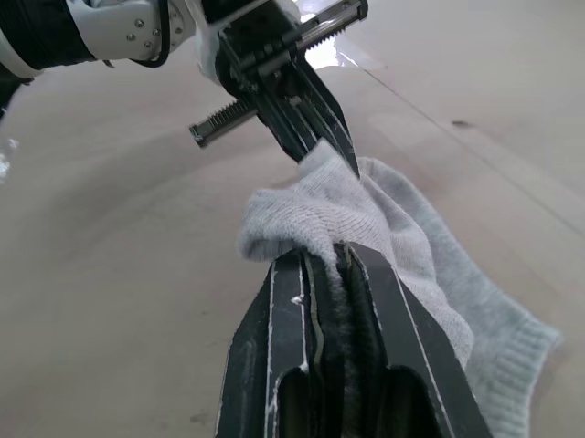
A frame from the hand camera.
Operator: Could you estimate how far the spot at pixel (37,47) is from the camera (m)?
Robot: 0.23
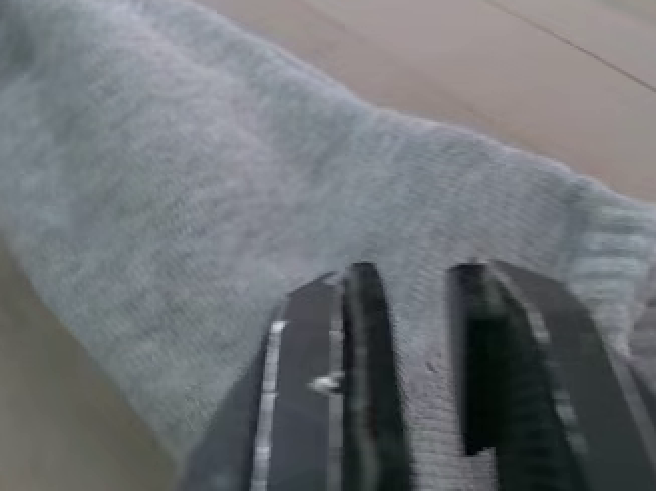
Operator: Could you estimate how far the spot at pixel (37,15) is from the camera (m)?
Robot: 0.18
